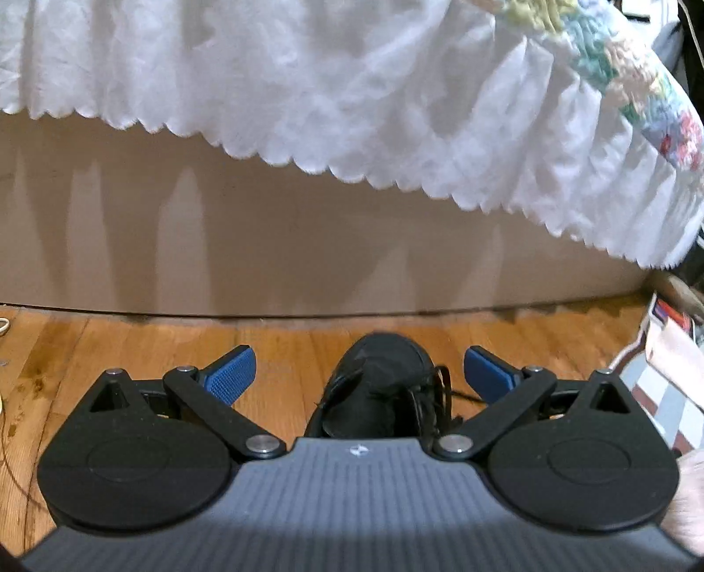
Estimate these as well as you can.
Prompt: Is the point at (247, 439) nearer the camera than the point at (78, 272) is? True or false?
Response: true

Prompt: Between the point at (278, 126) and the point at (78, 272), what's the distance, in metres?
Response: 0.296m

Prompt: camera distance: the point at (400, 229) less than the point at (264, 82)? True or false?
Response: false

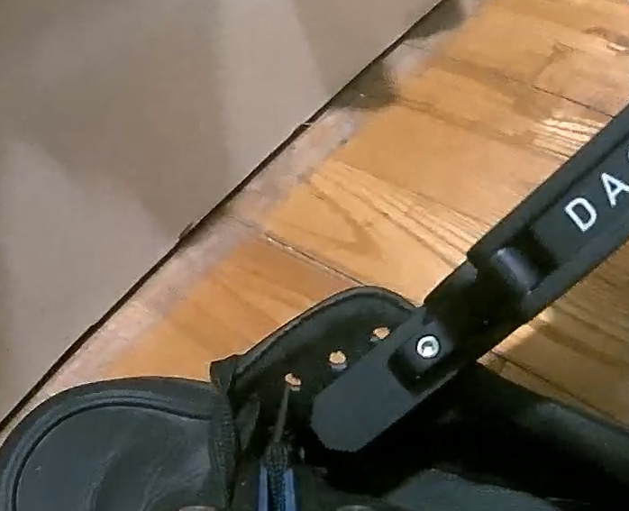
Prompt: Is the point at (345, 414) nearer the camera than the point at (97, 150) is? True or false?
Response: true

Prompt: Between the point at (97, 150) and the point at (130, 462), what's the distance, in metres?
Response: 0.152m

Prompt: camera distance: the point at (36, 22) less than the point at (341, 246)? True or false?
Response: true

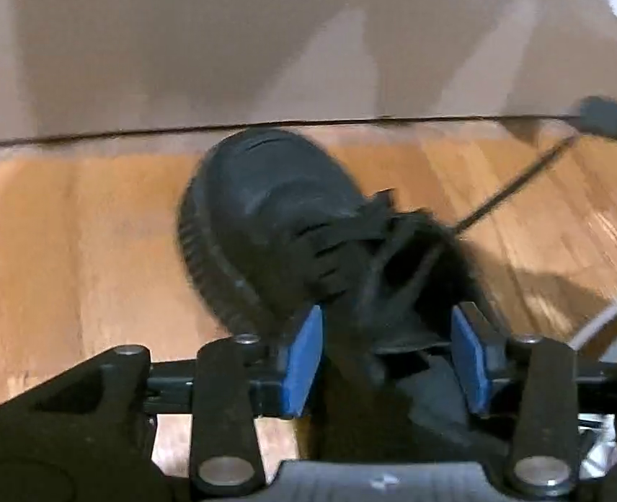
Prompt: Between the point at (117, 109) and the point at (194, 17), what's the distance, in metres?
Response: 0.086m

Prompt: camera distance: the point at (388, 249) less than the point at (223, 207)? True or false?
Response: true

